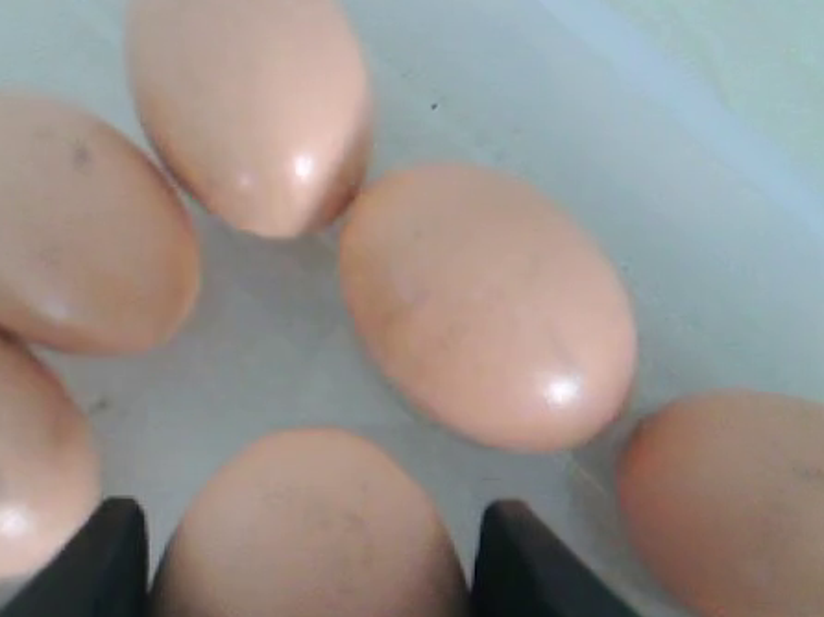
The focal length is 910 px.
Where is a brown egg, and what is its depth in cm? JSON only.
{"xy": [483, 298], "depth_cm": 14.9}
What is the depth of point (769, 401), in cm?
15.4
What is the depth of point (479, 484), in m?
0.187
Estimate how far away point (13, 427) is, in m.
0.158
